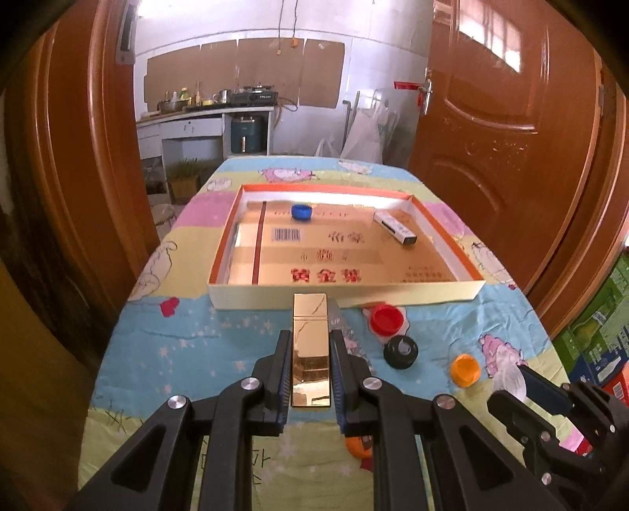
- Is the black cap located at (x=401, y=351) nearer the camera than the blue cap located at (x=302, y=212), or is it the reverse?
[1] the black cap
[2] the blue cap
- 1
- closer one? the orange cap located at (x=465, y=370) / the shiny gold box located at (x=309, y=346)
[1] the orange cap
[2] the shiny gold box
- 2
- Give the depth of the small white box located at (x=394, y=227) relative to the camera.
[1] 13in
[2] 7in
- 1
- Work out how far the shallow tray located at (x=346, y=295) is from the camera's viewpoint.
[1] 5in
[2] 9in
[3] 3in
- 2
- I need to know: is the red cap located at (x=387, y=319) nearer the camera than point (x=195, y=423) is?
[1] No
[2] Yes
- 1
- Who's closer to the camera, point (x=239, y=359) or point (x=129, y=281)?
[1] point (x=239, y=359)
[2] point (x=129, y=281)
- 1
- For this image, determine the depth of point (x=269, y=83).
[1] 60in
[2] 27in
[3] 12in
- 1
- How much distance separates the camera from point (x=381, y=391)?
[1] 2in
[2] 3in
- 2
